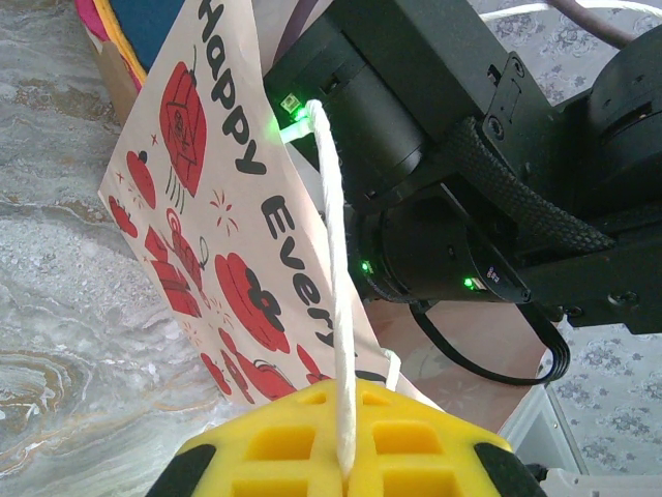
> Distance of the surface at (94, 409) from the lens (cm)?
About 29.3 cm.
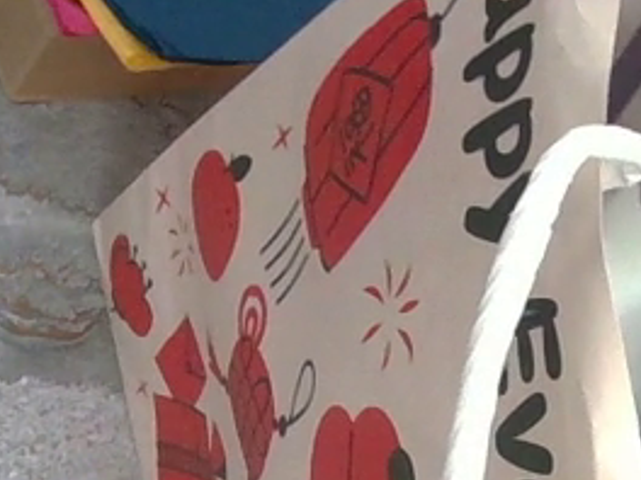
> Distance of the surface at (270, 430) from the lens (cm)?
About 22.8 cm.
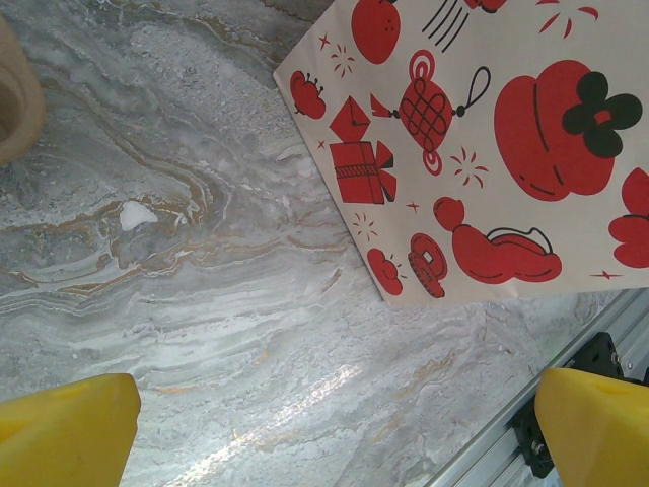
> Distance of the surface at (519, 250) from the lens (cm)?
About 20.6 cm.
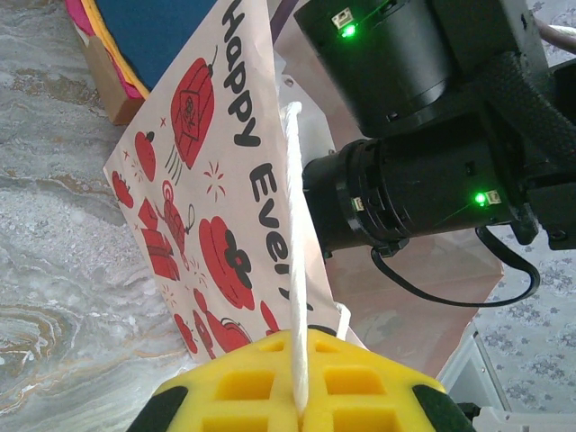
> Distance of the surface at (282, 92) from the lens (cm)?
About 22.4 cm.
